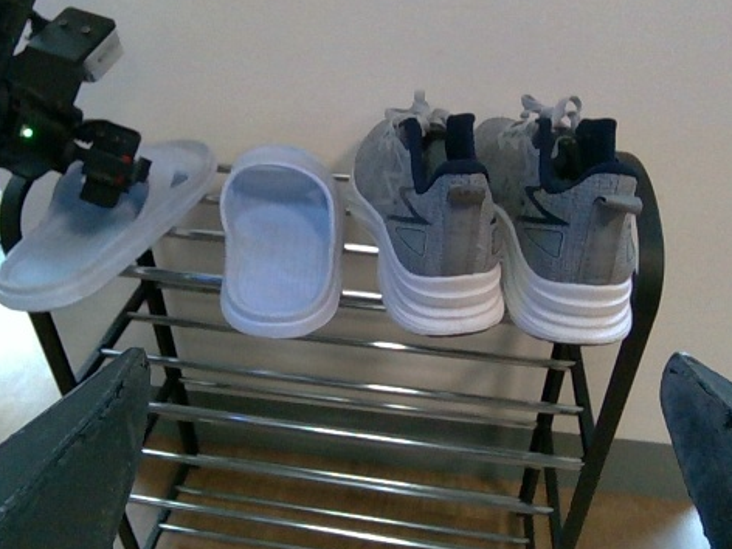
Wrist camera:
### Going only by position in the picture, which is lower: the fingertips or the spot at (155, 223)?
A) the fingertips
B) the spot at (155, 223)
A)

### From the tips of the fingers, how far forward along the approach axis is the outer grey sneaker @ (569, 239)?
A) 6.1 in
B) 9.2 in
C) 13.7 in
B)

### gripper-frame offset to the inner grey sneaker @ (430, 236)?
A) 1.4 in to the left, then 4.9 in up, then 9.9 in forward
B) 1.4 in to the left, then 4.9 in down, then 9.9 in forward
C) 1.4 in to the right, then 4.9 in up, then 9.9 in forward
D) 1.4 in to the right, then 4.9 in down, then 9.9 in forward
D)

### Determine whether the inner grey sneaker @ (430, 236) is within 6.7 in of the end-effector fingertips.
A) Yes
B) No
B)

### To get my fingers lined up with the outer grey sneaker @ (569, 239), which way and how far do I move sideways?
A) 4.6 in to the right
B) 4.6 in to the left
A)

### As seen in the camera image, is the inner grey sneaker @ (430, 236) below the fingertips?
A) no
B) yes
A)

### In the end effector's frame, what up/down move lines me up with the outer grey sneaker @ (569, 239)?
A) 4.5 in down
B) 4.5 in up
A)

